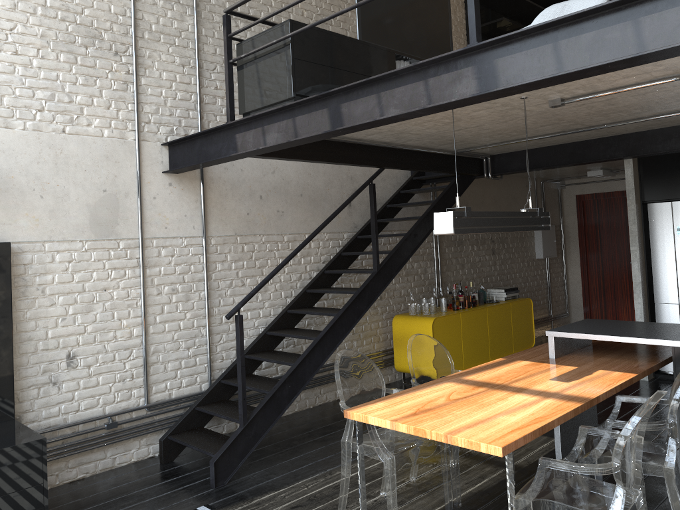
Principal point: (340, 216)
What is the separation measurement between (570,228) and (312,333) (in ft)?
21.4

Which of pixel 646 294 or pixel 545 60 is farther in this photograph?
pixel 646 294

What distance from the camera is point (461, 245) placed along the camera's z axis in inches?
308

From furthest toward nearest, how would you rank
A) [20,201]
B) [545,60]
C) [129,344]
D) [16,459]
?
[129,344] > [20,201] > [16,459] > [545,60]

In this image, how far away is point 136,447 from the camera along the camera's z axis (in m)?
4.54

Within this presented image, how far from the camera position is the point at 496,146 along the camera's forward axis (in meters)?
5.52

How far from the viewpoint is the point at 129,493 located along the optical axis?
395cm

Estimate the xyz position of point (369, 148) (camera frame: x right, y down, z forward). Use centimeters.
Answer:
(26, -59, 511)

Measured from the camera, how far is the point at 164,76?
4921mm

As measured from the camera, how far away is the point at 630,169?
20.7 feet

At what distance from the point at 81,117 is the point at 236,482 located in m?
2.88

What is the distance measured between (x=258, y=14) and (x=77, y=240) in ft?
9.04

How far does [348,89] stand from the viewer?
3.37m

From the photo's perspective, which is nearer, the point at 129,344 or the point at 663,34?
the point at 663,34

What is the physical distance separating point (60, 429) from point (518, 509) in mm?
3221

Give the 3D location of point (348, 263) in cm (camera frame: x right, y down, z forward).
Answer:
(8, 47, 598)

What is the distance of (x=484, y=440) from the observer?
8.26 ft

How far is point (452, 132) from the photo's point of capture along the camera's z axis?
16.0 ft

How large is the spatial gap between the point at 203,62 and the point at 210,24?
1.21ft

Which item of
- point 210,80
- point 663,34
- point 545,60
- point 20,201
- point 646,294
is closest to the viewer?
point 663,34

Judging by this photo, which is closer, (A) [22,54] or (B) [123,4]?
(A) [22,54]

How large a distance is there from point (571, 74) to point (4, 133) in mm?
3635

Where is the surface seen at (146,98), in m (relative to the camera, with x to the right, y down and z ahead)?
(-1.58, -0.96, 4.79)
